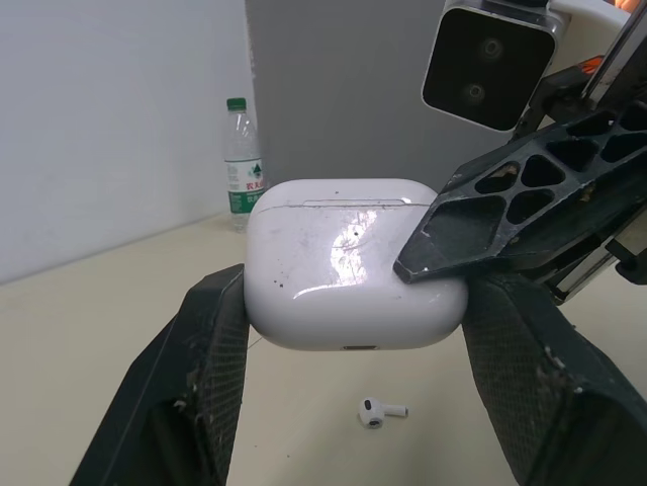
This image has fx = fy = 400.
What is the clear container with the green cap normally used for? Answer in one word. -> Drinking
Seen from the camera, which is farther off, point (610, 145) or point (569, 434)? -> point (610, 145)
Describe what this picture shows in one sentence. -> A dark gripper holds a glossy white earbud case above a pale tabletop where a single white earbud lies, with a plastic water bottle standing in the background near the wall.
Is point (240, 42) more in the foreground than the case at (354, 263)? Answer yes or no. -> no
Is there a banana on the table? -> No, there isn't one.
